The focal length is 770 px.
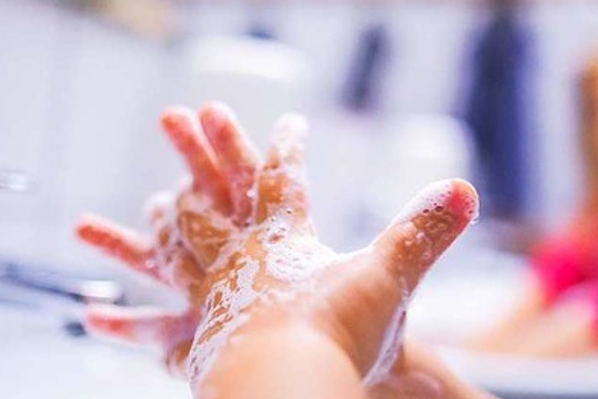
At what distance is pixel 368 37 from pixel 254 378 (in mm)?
1689

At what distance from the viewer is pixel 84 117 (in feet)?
2.42

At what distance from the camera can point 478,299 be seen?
1.13 meters

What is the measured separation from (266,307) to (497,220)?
1.55m

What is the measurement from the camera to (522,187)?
1763 millimetres

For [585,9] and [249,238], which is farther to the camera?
[585,9]

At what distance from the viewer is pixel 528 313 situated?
109 centimetres

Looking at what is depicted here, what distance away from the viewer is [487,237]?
1.67m

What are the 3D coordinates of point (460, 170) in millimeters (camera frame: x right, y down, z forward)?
(319, -57, 1516)

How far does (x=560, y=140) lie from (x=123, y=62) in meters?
1.27

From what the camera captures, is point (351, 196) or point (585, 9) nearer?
point (351, 196)

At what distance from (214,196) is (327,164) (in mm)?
960

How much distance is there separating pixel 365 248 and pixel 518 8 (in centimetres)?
165

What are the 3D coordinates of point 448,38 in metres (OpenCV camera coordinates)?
(0.36, -0.39, 1.88)

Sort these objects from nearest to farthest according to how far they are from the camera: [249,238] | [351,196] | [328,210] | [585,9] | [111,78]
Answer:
[249,238] < [111,78] < [328,210] < [351,196] < [585,9]

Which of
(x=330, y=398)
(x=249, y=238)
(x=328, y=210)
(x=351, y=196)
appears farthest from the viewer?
(x=351, y=196)

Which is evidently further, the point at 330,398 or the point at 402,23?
the point at 402,23

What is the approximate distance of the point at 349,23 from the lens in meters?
1.89

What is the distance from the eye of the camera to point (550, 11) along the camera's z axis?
1794 millimetres

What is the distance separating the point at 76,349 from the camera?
0.64 metres

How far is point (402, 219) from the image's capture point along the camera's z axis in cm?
30

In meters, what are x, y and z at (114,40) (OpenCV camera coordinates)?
(-0.19, -0.16, 0.78)

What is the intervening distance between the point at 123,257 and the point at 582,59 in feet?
5.14
